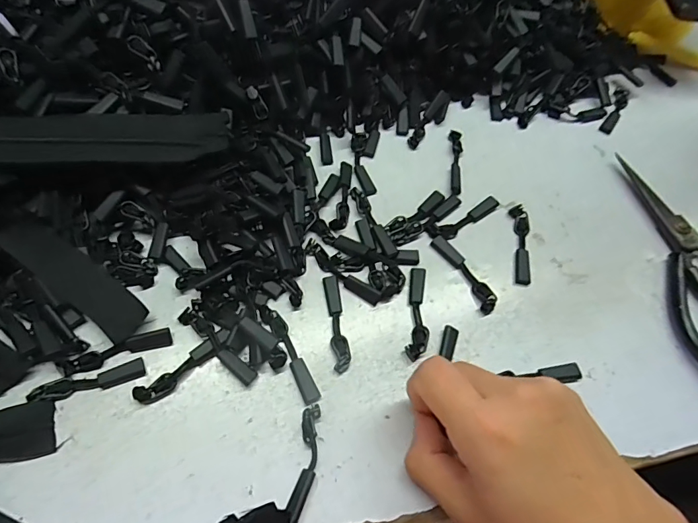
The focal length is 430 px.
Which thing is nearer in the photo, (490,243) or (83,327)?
(83,327)

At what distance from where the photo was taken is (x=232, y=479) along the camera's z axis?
209 mm

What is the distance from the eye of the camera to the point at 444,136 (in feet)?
1.088

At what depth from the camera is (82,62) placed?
23.8cm

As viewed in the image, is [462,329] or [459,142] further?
[459,142]

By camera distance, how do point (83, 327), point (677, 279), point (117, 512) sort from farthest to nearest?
point (677, 279) > point (83, 327) > point (117, 512)

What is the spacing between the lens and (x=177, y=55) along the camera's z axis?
0.260m

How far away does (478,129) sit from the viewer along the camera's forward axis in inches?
13.40

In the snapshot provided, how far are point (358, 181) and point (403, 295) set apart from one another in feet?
0.288

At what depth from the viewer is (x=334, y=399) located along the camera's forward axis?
234mm

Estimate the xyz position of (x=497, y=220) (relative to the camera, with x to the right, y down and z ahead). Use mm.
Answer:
(103, -29, 305)

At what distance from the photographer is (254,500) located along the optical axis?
0.677ft

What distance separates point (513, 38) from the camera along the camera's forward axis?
1.088 feet

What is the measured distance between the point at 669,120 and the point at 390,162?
23.9 cm

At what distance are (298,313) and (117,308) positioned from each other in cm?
10.1

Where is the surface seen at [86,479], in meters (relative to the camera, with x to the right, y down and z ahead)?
(-0.128, 0.107, 0.201)

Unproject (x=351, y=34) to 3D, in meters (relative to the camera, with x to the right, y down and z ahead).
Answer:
(0.002, -0.163, 0.307)

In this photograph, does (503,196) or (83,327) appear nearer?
(83,327)

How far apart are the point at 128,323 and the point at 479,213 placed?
0.232 m

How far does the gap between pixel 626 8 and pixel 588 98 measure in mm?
106

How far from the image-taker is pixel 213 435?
217 mm

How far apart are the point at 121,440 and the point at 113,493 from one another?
2.4 cm

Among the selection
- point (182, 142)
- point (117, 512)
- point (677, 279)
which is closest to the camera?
point (117, 512)
